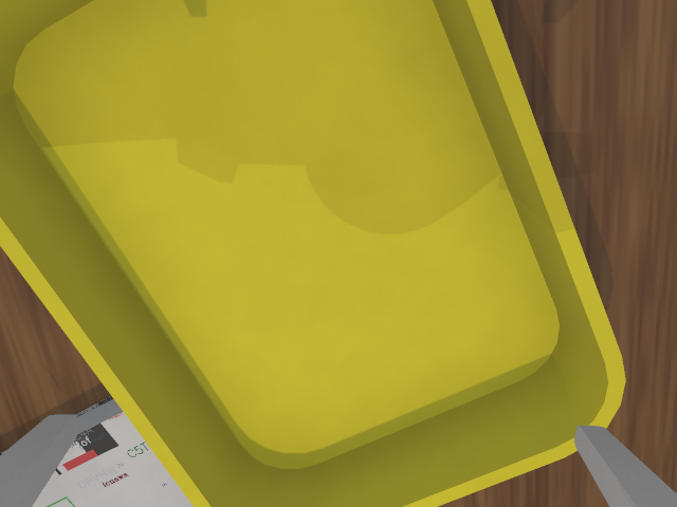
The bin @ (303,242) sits 27.2 cm from the camera.
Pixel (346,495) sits 28.2 cm from the camera.
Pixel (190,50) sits 24.2 cm from the camera.
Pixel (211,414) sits 29.6 cm from the camera.
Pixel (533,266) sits 27.6 cm from the camera.
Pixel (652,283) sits 28.3 cm from the camera.
